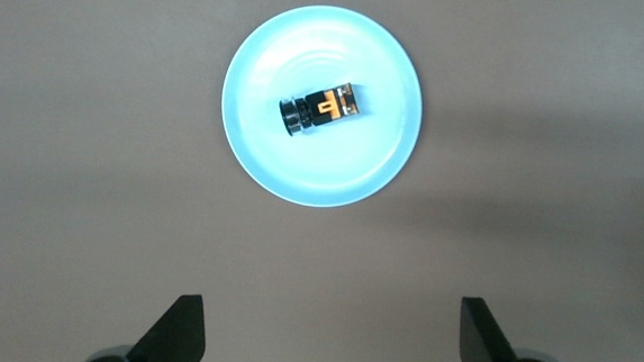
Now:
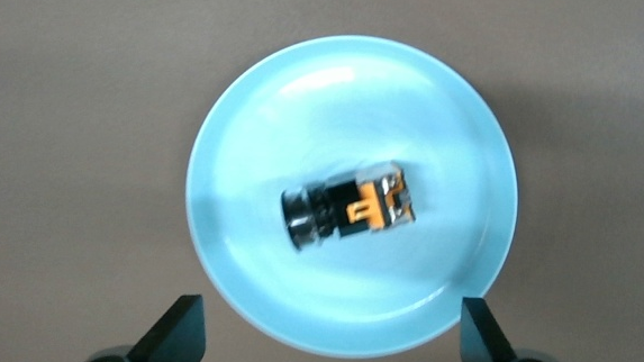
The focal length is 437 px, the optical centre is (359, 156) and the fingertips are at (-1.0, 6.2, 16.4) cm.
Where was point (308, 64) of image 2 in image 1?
[294, 24]
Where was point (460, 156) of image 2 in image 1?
[387, 80]
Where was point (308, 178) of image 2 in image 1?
[295, 95]
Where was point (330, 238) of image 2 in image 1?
[310, 128]
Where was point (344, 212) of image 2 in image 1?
[316, 108]
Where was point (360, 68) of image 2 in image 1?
[326, 26]
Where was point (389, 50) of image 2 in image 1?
[343, 14]
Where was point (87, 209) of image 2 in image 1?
[156, 124]
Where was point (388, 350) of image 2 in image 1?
[350, 201]
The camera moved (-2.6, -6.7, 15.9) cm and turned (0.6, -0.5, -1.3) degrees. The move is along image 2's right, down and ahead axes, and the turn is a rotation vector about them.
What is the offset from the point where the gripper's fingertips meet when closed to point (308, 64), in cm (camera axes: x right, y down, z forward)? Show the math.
Match in image 1: (294, 24)
Lens distortion: small
With the camera's turn undone = (294, 24) rotated by (-0.6, 0.5, 1.3) degrees = (301, 28)
Disparity in y = 28 − 64 = -36 px
Pixels from centre = 28 − 156 = -128 px
Depth = (focal length × move down − pixels from centre × move ahead) ÷ disparity = (437 × (-6.7) − (-128) × 15.9) ÷ (-36) = (-2927.9 − (-2035.2)) ÷ (-36) = -892.7 ÷ (-36) = 24.8 cm
Right of the camera = (x − centre x) × depth ÷ focal length = (308 − 359) × 24.8 ÷ 437 = -2.9 cm
Down from the camera = (y − centre y) × depth ÷ focal length = (64 − 156) × 24.8 ÷ 437 = -5.2 cm
From the fingertips = (right, down, depth) − fingertips = (-2.9, -5.2, 24.8) − (-1.0, 6.2, 16.4) = (-1.9, -11.4, 8.4) cm
Would closing now pinch that exact spot? no
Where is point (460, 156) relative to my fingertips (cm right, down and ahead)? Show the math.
Match in image 1: (387, 80)
Lens distortion: small
With the camera's turn undone = (387, 80) rotated by (-0.6, 0.5, 1.3) degrees = (392, 85)
Disparity in y = 85 − 156 = -71 px
Pixels from centre = 85 − 156 = -71 px
Depth = (focal length × move down − pixels from centre × move ahead) ÷ disparity = (437 × (-6.7) − (-71) × 15.9) ÷ (-71) = (-2927.9 − (-1128.9)) ÷ (-71) = -1799 ÷ (-71) = 25.3 cm
Right of the camera = (x − centre x) × depth ÷ focal length = (460 − 359) × 25.3 ÷ 437 = 5.8 cm
Down from the camera = (y − centre y) × depth ÷ focal length = (156 − 156) × 25.3 ÷ 437 = 0.0 cm
From the fingertips = (right, down, depth) − fingertips = (5.8, 0.0, 25.3) − (-1.0, 6.2, 16.4) = (6.8, -6.2, 8.9) cm
Would closing now pinch that exact spot? no
